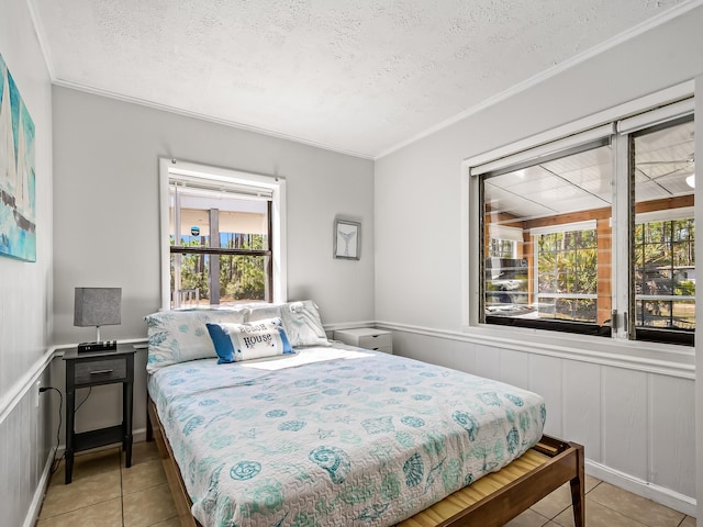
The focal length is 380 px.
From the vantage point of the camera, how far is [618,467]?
87.7 inches

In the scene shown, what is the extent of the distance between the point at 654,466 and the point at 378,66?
9.37 feet

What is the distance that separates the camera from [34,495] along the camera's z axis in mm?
1956

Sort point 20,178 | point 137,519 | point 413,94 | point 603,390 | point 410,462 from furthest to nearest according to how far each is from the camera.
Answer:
point 413,94
point 603,390
point 137,519
point 20,178
point 410,462

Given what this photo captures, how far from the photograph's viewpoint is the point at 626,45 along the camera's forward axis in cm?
217

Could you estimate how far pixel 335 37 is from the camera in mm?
2186

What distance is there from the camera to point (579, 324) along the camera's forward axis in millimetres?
2502

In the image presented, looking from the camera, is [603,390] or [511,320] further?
[511,320]

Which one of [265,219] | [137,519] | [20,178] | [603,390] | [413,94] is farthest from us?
[265,219]

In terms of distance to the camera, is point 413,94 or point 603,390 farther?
point 413,94

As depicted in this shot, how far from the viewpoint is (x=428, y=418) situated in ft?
5.12

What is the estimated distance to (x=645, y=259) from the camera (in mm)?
2195

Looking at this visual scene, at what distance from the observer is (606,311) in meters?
2.36

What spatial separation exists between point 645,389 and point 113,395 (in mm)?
3481

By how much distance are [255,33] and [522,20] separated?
57.7 inches

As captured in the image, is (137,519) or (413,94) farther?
(413,94)

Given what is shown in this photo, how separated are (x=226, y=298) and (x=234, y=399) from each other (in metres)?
1.80

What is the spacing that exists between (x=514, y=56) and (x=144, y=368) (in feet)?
11.2

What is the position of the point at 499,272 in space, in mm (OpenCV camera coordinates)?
(1193, 75, 3055)

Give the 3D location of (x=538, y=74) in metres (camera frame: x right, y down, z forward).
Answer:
(1.27, -1.28, 2.56)

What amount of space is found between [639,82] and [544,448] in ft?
6.74

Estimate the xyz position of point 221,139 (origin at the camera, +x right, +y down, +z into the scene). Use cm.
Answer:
(-114, -108, 331)

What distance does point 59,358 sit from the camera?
8.55 ft
